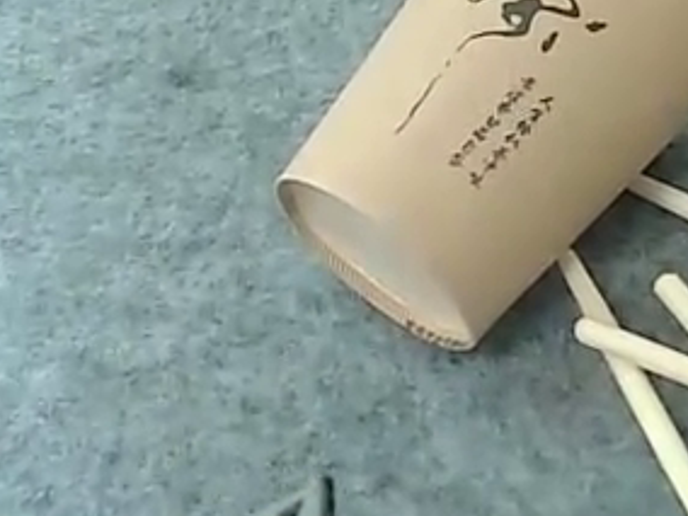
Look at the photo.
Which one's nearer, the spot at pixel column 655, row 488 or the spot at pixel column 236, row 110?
spot at pixel column 655, row 488
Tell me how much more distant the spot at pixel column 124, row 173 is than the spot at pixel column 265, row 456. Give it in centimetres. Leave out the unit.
5.1
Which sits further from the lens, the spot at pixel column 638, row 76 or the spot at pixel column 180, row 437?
spot at pixel column 180, row 437
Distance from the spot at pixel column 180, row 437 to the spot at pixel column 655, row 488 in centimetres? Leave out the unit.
9.8
